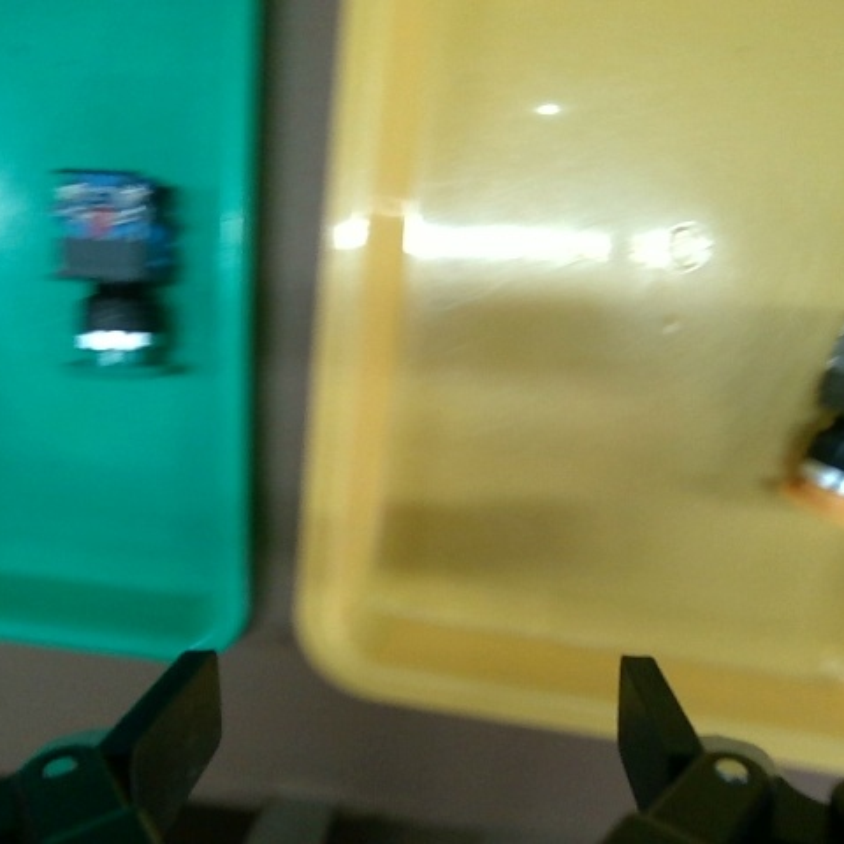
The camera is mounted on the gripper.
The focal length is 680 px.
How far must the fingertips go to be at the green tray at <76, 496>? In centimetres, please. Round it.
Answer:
22 cm
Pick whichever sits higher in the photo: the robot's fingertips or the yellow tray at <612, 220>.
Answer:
the yellow tray at <612, 220>
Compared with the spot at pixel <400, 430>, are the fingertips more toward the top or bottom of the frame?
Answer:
bottom
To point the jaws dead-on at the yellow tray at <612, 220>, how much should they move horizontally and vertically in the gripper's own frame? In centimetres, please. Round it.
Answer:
7 cm to the right, then 13 cm up
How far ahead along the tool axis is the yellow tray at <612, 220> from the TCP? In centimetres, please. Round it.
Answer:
11 cm
